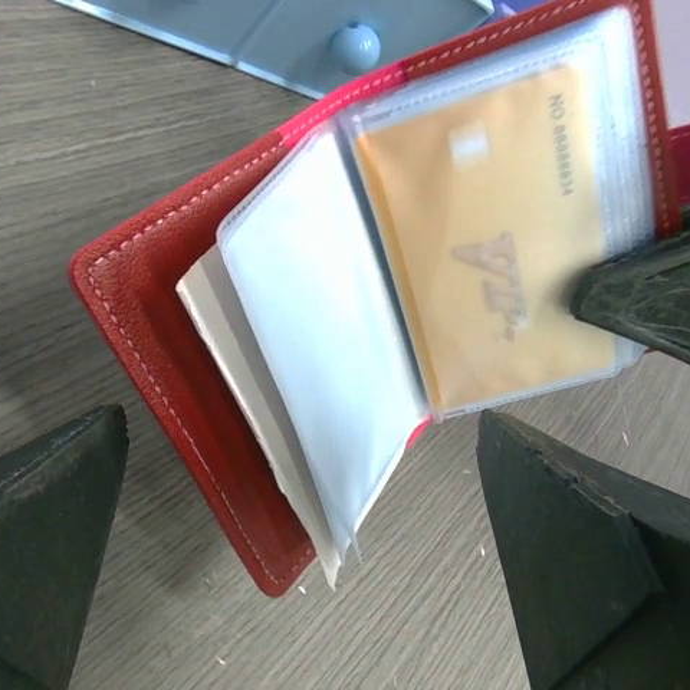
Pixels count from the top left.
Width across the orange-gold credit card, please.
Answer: Roughly 2.1 inches
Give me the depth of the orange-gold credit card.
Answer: Roughly 5.8 inches
